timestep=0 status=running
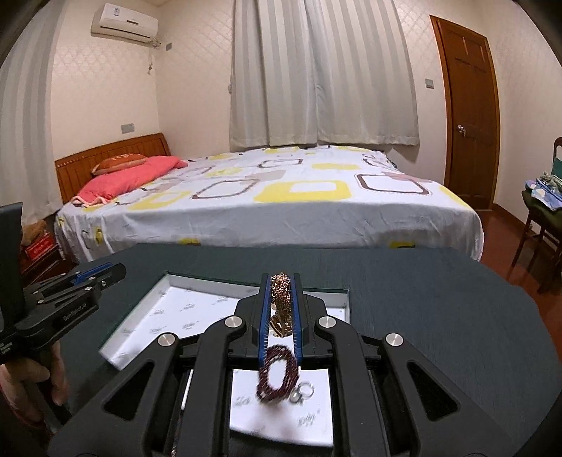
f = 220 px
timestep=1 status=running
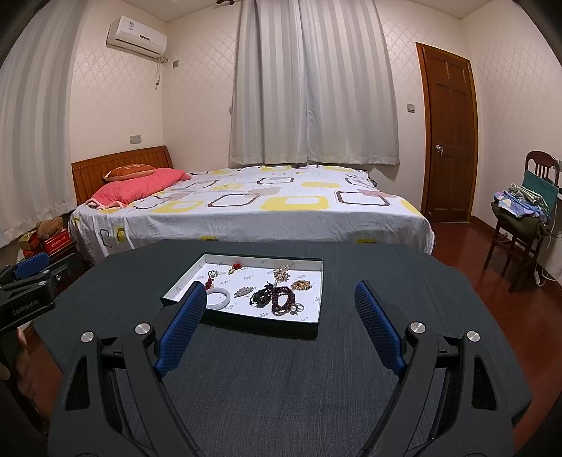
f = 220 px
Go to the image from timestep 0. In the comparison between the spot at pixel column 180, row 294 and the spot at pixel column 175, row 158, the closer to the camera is the spot at pixel column 180, row 294.
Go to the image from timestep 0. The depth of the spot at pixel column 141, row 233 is twenty-five inches.
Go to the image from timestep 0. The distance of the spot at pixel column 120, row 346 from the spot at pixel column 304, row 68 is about seventy-six inches.
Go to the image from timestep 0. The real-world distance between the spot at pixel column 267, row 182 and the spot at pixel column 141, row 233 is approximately nineteen inches.
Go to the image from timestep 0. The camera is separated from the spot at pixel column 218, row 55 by sixty inches.
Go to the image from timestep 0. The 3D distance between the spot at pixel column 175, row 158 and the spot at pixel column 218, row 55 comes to forty-four inches.
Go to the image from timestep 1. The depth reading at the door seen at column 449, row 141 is sixty-four inches.
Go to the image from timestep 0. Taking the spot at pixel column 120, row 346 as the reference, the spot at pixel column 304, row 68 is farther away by forty-six inches.
